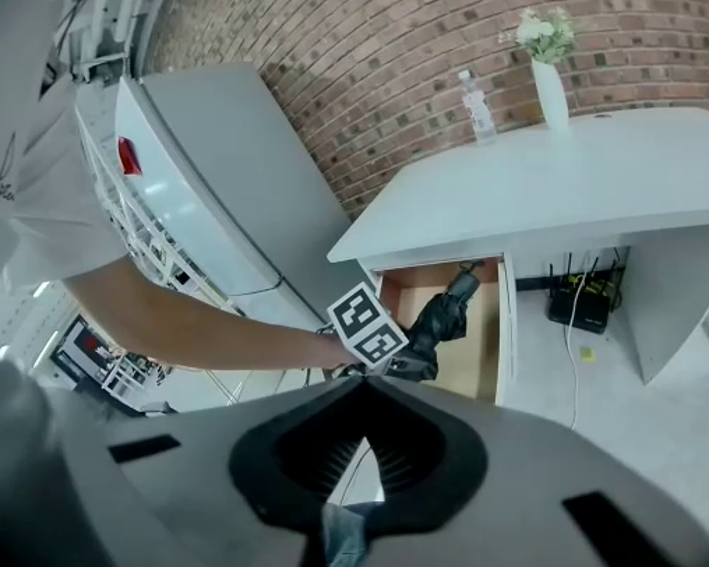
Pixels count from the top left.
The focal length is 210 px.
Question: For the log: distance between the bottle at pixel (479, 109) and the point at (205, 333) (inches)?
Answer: 30

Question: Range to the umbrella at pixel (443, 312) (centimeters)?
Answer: 32

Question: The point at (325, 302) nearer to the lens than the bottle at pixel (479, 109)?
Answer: nope

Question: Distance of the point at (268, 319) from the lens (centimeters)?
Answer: 92

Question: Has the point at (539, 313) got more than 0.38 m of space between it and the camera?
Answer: yep

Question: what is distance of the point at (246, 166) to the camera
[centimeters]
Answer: 60

